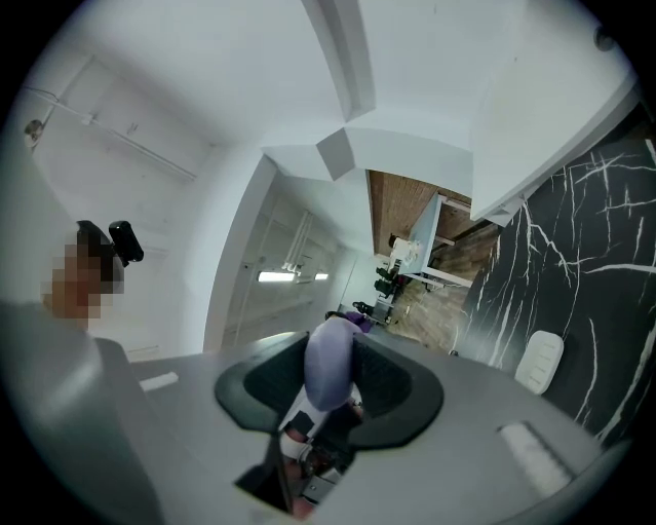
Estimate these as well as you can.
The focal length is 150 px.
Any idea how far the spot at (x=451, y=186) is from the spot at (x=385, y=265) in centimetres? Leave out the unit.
434
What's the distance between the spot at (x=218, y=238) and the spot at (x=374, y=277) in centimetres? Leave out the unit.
476
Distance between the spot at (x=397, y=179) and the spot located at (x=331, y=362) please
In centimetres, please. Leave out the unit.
164
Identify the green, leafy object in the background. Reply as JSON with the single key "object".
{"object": "plant"}
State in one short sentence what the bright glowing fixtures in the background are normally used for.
They are normally used to light up a room.
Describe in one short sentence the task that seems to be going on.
A dark gripper seems to be holding or handling a smooth, rounded lavender object.
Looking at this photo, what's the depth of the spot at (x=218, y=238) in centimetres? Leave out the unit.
106
